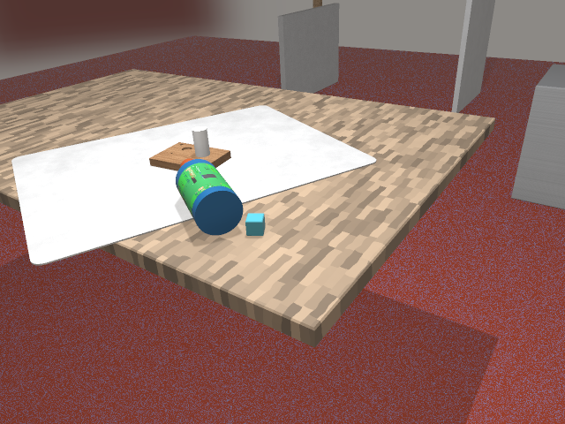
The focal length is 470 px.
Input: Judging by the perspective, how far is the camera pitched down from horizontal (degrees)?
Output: roughly 29°
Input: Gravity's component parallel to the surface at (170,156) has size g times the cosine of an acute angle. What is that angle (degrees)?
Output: roughly 90°
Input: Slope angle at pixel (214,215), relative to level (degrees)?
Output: roughly 90°
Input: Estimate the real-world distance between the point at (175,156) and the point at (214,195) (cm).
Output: roughly 28cm
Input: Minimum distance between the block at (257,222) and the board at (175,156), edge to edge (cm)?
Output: roughly 19cm
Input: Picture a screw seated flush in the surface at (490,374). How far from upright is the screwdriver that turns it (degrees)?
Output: roughly 0°
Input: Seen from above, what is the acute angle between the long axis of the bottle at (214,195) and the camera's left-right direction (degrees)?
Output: roughly 67°
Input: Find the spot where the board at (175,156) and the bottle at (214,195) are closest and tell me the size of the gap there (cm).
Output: roughly 3cm
